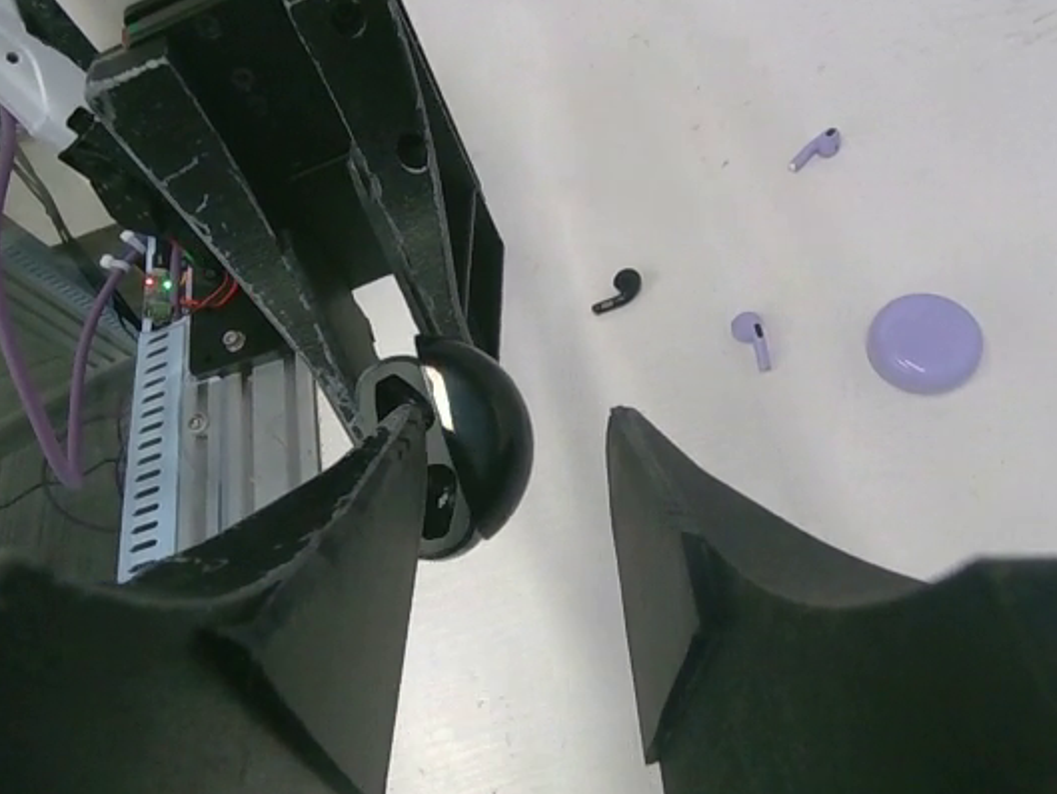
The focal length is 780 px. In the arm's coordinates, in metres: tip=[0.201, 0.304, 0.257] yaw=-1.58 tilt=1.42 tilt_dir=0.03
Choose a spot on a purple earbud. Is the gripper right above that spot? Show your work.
Purple earbud: pixel (826, 145)
Spot straight below the gripper: (538, 452)
Error right in the image ≈ 0.119 m
Error up in the image ≈ 0.254 m
Image right, in the arm's axes = (cos(yaw), sin(yaw)) = (cos(-1.58), sin(-1.58)) = (-0.009, -1.000)
Image up, in the arm's axes = (-sin(yaw), cos(yaw)) = (1.000, -0.009)
Move = error right · image right + error up · image up = 0.119 · (-0.009, -1.000) + 0.254 · (1.000, -0.009) = (0.253, -0.121) m
Target = tip + move = (0.201, 0.304) + (0.253, -0.121) = (0.454, 0.183) m
Distance to move = √(0.253² + (-0.121)²) = 0.280 m
Lined up (within 0.02 m)? 0.280 ≥ 0.02, so no
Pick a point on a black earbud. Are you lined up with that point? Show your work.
Black earbud: pixel (626, 283)
Spot straight below the gripper: (538, 452)
Error right in the image ≈ -0.002 m
Error up in the image ≈ 0.181 m
Image right, in the arm's axes = (cos(yaw), sin(yaw)) = (cos(-1.58), sin(-1.58)) = (-0.009, -1.000)
Image up, in the arm's axes = (-sin(yaw), cos(yaw)) = (1.000, -0.009)
Move = error right · image right + error up · image up = -0.002 · (-0.009, -1.000) + 0.181 · (1.000, -0.009) = (0.181, 0.000) m
Target = tip + move = (0.201, 0.304) + (0.181, 0.000) = (0.382, 0.304) m
Distance to move = √(0.181² + 0.000²) = 0.181 m
Lined up (within 0.02 m)? 0.181 ≥ 0.02, so no
